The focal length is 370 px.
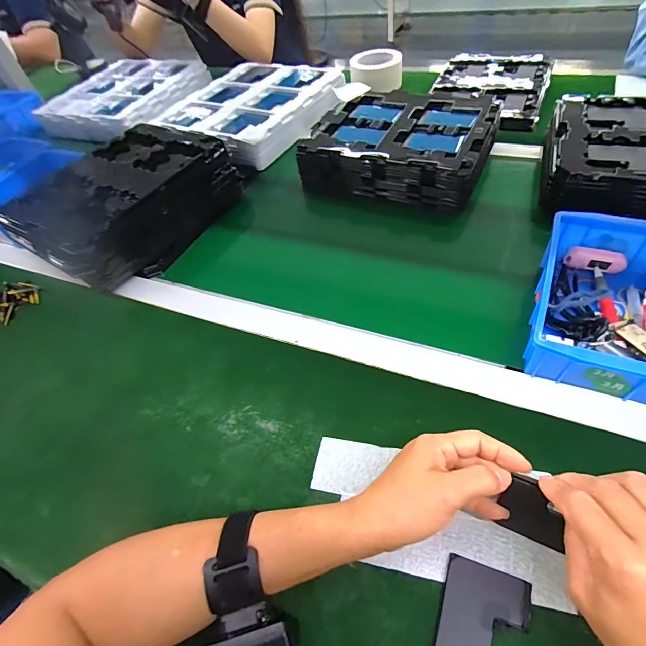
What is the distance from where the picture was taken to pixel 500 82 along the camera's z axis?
72.7 centimetres

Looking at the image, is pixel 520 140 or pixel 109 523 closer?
pixel 109 523

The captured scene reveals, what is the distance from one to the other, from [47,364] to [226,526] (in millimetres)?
342

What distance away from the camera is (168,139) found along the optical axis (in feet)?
2.12

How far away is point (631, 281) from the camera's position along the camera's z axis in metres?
0.40

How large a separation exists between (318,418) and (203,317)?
0.22 m

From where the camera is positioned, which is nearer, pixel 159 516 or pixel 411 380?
pixel 159 516

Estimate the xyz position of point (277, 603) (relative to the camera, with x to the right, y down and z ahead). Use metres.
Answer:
(-0.034, 0.213, 0.271)

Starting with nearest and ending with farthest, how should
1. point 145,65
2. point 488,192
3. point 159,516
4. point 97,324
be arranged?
point 159,516
point 97,324
point 488,192
point 145,65

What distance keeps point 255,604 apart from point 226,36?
3.604ft

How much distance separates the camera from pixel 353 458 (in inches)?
13.54

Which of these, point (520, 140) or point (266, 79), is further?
point (266, 79)

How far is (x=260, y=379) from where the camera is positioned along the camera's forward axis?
0.42 m

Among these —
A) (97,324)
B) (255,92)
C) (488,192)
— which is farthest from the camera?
(255,92)

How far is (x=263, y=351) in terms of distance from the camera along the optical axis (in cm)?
44.2

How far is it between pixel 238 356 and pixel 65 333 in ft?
0.81

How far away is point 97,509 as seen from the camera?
1.141 feet

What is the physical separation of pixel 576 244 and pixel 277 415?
15.47 inches

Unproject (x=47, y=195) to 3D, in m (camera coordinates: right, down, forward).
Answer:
(-0.391, -0.179, 0.568)

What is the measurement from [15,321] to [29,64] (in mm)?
1031

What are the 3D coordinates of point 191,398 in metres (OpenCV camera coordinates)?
(-0.143, 0.084, 0.414)

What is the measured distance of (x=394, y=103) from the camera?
0.65 meters

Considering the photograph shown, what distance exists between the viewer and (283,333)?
0.45 meters
